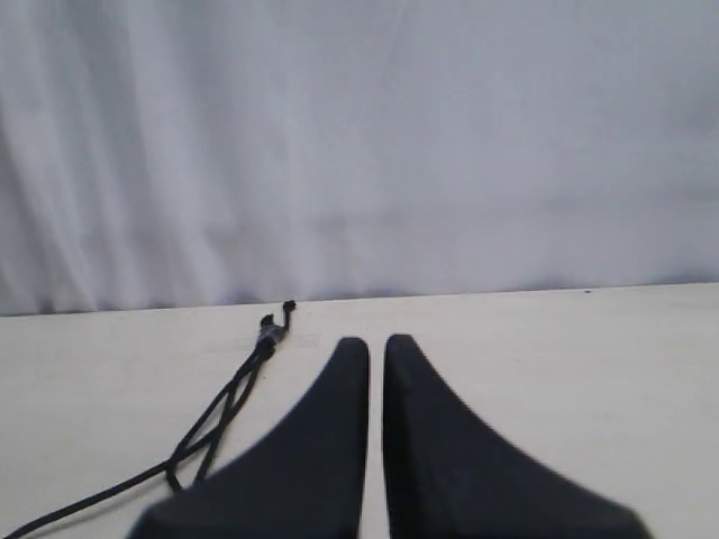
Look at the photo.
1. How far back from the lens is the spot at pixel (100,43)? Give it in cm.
66.4 cm.
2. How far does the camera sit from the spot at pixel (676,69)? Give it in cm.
Estimated at 60.2 cm.
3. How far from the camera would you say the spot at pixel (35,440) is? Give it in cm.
Roughly 53.6 cm from the viewpoint.
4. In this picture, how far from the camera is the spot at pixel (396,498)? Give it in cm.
About 9.4 cm.
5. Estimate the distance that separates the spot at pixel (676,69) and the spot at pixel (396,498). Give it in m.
Approximately 0.653 m.
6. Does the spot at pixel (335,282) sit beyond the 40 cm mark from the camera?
Yep
